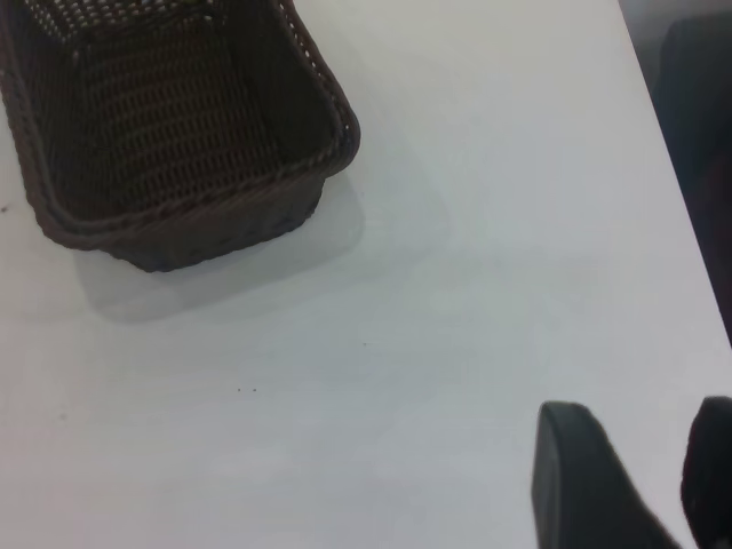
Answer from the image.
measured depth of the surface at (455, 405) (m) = 0.459
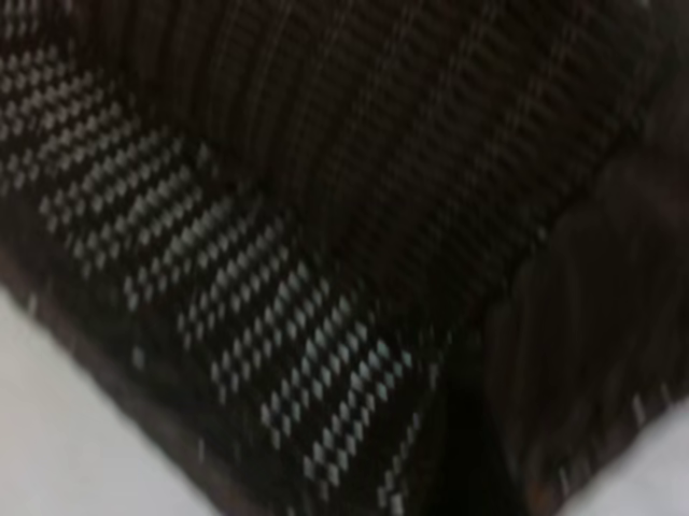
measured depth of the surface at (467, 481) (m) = 0.090
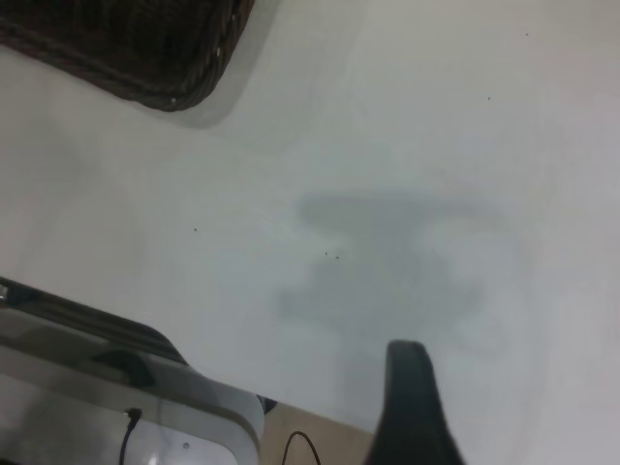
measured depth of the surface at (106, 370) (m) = 0.862
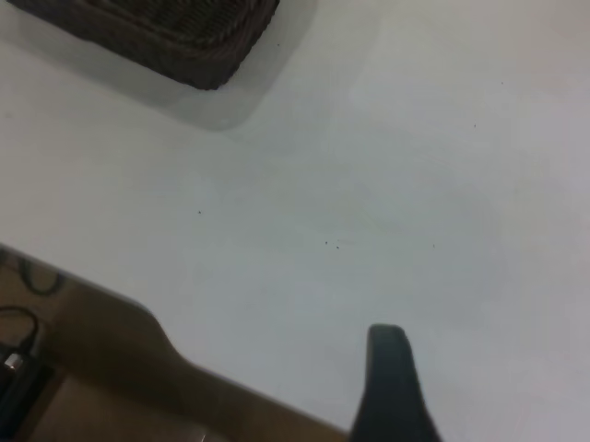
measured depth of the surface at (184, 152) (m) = 0.490
